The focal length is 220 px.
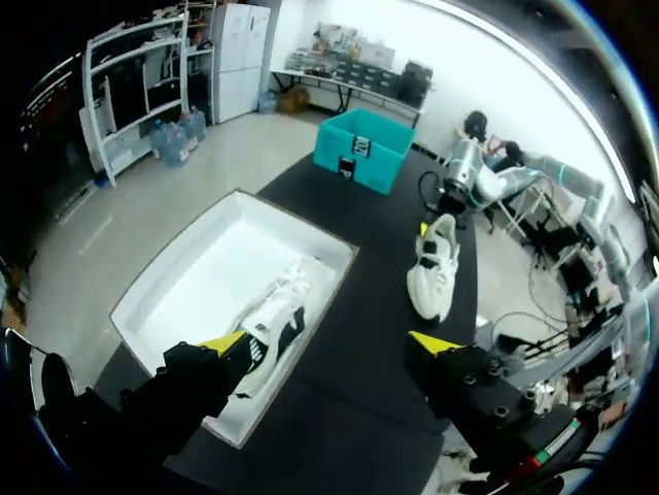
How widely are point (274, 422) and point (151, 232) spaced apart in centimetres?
163.2

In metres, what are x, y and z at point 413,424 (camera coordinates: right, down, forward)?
(0.161, 0.333, 0.306)

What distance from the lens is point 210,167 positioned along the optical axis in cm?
177.1

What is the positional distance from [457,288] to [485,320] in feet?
4.44

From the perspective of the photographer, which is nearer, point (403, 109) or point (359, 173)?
point (359, 173)

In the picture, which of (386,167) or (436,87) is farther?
(436,87)

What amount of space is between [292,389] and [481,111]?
3.62 metres

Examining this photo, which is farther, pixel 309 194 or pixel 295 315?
pixel 309 194

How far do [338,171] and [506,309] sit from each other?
202.8 centimetres

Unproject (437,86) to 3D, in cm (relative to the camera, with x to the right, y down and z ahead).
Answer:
(149.3, -236.0, 210.2)

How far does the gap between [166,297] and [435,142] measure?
3.60 m

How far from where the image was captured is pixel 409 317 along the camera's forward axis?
450 millimetres

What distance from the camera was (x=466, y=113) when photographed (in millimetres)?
2189

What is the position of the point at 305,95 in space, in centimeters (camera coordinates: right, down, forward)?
(-42.5, -262.8, 289.5)

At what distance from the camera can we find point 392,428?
0.30 metres

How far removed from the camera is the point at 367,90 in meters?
2.26

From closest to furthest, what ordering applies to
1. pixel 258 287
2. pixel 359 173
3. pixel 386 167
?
pixel 258 287
pixel 386 167
pixel 359 173

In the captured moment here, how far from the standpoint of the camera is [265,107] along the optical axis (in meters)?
2.68

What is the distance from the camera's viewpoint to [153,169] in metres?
1.61

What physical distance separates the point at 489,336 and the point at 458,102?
301.8cm

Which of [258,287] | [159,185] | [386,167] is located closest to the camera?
[258,287]

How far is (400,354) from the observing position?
394 mm

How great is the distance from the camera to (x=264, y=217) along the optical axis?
45.5 cm
